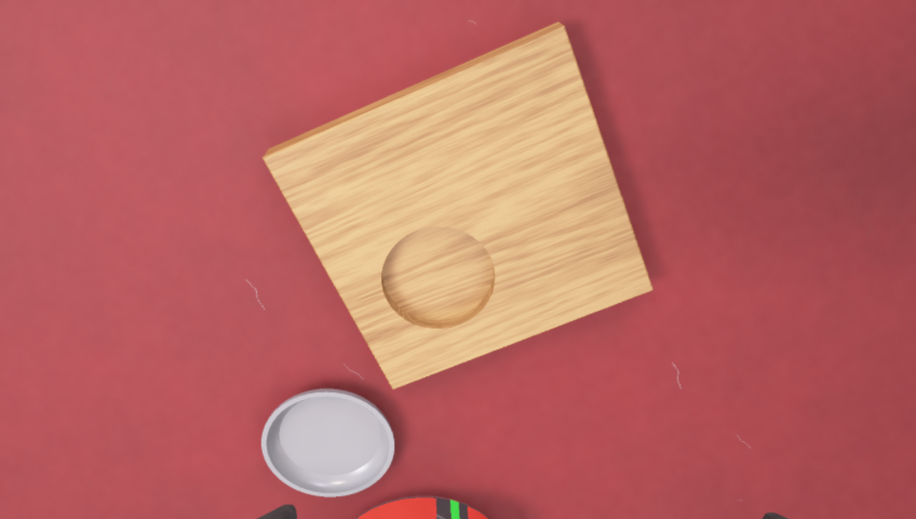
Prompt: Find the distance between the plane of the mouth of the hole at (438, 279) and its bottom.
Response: Approx. 0.7 cm.

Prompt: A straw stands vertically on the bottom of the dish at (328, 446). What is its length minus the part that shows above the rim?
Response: Approx. 0.6 cm.

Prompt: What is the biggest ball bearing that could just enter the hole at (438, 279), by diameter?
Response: Approx. 4.3 cm.

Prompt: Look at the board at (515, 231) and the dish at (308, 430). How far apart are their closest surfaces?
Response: Approx. 1.4 cm.

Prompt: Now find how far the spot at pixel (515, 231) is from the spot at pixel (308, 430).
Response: Approx. 12.9 cm.

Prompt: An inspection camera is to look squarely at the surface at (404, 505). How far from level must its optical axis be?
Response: Approx. 0°.

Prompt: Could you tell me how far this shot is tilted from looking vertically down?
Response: Approx. 25°.

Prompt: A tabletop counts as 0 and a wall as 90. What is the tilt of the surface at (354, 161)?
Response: Approx. 0°.

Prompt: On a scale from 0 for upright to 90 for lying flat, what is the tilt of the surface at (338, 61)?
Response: Approx. 90°.

